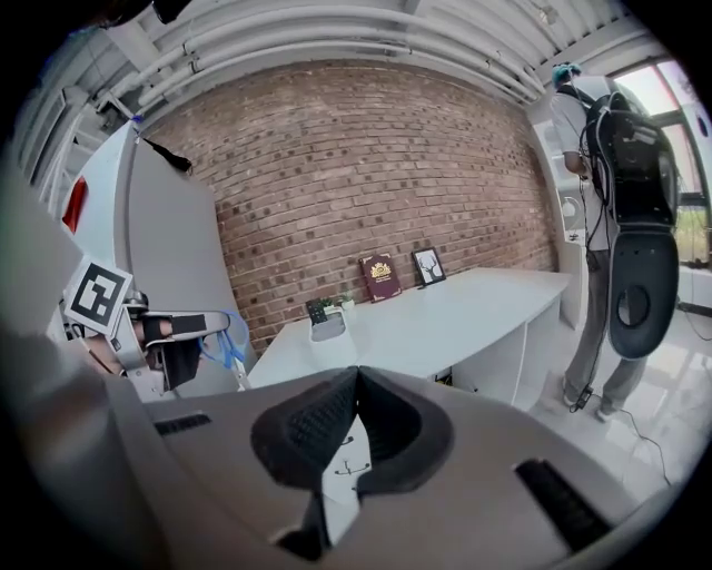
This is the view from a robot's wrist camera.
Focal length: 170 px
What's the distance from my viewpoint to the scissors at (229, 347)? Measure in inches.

About 7.5 inches.

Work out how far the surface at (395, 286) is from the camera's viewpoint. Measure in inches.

Looks like 32.6 inches.

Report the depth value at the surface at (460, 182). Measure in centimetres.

That's 94.3 centimetres.

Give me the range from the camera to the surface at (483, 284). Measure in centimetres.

It's about 66.9 centimetres away.

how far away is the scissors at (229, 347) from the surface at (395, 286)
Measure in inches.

Just about 29.0 inches.

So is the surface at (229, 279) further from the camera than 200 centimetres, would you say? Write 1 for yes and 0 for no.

0

